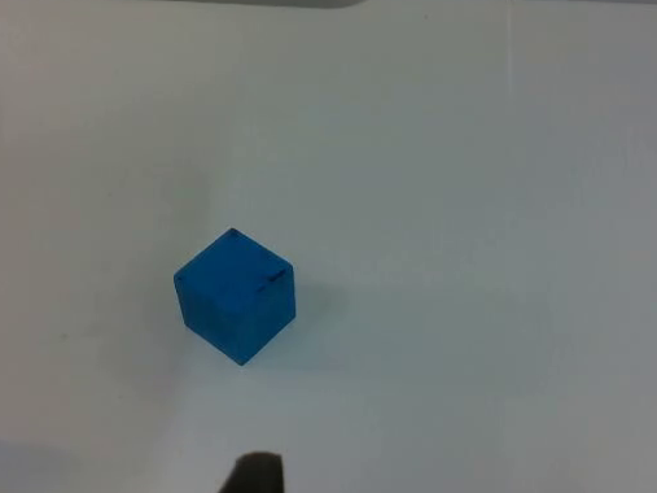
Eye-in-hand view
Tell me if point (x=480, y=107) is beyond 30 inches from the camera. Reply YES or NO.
NO
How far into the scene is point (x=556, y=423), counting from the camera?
approximately 17.1 inches
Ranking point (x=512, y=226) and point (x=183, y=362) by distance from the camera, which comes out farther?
point (x=512, y=226)
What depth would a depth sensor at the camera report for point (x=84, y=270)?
approximately 20.3 inches
